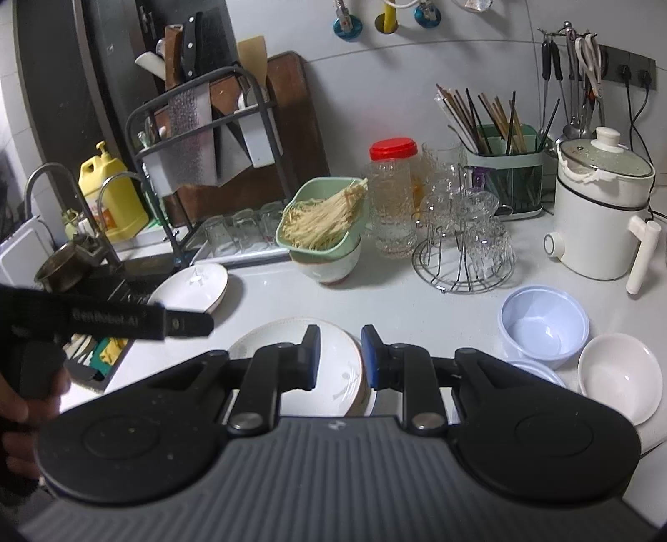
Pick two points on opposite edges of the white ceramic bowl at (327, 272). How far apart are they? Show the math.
Real size: about 9.1 cm
Edges: (299, 270), (358, 260)
Size in the image = sqrt((358 - 299)^2 + (270 - 260)^2) = 60 px
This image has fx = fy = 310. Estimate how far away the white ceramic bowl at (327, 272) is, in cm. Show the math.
Depth = focal length * real size / size in the image = 310 * 9.1 / 60 = 47.0 cm
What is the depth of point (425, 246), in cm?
52.4
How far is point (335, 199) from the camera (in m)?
0.411
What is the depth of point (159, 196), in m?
0.530
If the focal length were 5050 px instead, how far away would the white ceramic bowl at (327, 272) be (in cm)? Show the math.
Depth = focal length * real size / size in the image = 5050 * 9.1 / 60 = 765.9 cm
